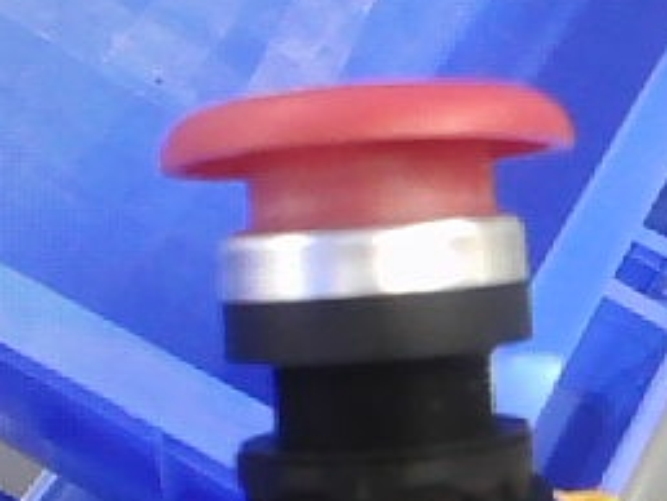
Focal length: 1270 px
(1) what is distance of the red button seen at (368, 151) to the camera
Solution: 11.3 centimeters
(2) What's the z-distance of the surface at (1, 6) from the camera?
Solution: 51.9 centimeters
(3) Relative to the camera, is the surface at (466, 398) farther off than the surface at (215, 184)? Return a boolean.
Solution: false
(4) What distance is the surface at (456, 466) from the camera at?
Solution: 11.3 centimeters
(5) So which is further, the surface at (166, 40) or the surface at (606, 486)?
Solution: the surface at (606, 486)
